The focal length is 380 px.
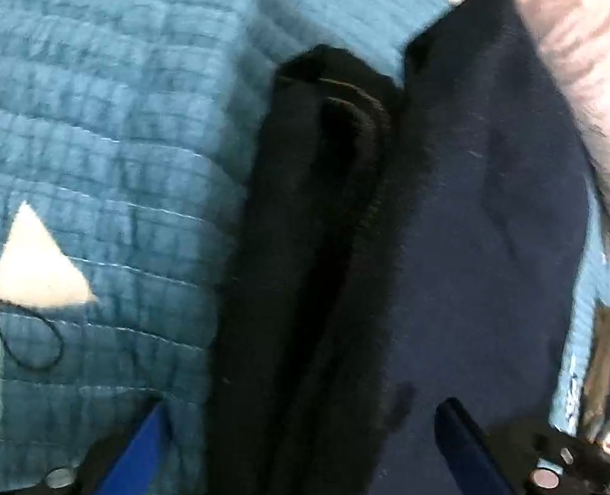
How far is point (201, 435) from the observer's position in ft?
0.423

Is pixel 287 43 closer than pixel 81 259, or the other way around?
pixel 81 259

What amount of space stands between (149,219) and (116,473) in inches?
3.38

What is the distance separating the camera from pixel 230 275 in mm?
143

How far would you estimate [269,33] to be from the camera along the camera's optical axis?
16.7 centimetres

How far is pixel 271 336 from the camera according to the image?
0.431 ft

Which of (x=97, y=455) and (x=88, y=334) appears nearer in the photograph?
(x=97, y=455)

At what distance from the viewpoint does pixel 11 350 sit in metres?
0.092

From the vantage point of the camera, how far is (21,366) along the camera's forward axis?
0.308ft

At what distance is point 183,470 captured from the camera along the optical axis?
121 mm

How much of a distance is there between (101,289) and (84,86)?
0.078m

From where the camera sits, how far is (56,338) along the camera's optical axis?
0.339ft

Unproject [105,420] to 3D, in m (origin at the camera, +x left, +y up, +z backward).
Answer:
(0.072, -0.059, -0.108)

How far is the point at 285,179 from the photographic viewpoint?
5.75 inches

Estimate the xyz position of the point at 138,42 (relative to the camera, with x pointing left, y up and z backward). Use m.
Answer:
(0.066, 0.087, -0.125)

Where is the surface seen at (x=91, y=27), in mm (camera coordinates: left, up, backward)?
(83, 93, -113)

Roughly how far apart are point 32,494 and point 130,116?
0.126 meters

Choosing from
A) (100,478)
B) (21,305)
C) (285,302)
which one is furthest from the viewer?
(285,302)

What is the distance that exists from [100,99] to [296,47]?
10.4 cm

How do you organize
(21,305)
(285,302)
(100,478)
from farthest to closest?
(285,302) > (21,305) > (100,478)

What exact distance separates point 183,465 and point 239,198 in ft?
0.359
